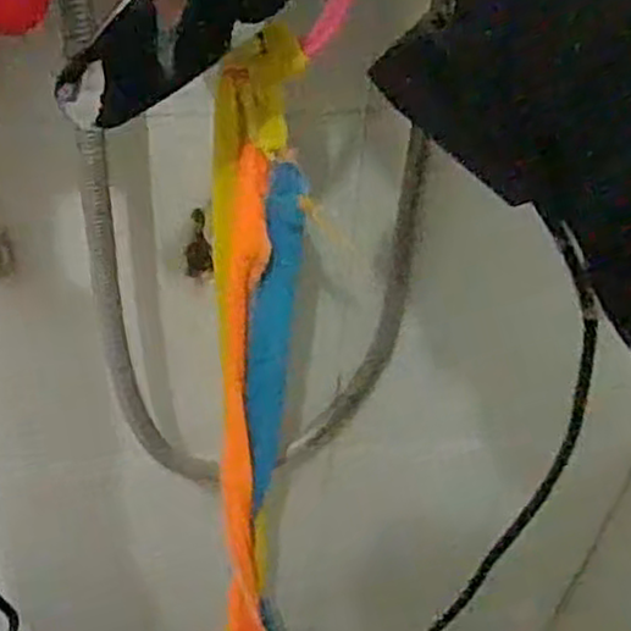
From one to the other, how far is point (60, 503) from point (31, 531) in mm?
49

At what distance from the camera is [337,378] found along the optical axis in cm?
61.8

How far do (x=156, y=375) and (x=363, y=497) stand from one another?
0.265 m

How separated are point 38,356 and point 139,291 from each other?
0.100 metres

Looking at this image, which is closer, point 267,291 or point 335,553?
point 267,291

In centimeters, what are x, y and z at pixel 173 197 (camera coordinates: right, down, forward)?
(-8.1, -6.7, 49.5)

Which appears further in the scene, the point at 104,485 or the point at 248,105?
the point at 104,485

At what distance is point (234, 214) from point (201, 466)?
0.246 metres

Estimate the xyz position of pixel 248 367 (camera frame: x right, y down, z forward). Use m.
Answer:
(-0.038, 0.029, 0.486)

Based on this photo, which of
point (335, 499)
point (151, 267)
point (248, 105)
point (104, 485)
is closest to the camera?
point (248, 105)

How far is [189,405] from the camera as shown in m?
0.628

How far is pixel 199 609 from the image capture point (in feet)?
2.667

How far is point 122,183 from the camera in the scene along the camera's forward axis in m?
0.490

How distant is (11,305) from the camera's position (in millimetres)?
546

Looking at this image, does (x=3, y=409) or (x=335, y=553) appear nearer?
(x=3, y=409)

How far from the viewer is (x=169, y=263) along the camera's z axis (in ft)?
1.738

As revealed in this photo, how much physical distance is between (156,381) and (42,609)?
1.156 feet

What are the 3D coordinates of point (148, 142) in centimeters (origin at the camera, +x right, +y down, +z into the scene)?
(-9.0, -9.3, 46.7)

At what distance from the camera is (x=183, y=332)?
0.575 metres

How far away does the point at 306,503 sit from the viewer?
0.767 m

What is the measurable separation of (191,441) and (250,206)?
294 mm

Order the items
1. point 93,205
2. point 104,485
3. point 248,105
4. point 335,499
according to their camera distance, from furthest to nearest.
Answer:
point 335,499 > point 104,485 > point 93,205 > point 248,105

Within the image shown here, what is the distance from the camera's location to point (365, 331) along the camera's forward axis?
58.8cm
